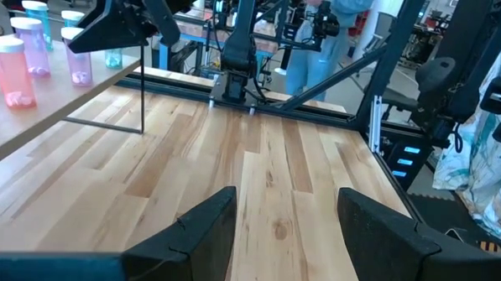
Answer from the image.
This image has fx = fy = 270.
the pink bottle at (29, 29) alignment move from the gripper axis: left by 0.282 metres, then up by 0.083 metres
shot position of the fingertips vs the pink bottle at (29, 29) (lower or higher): lower
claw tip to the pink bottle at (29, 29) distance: 0.379 metres
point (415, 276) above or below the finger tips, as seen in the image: below
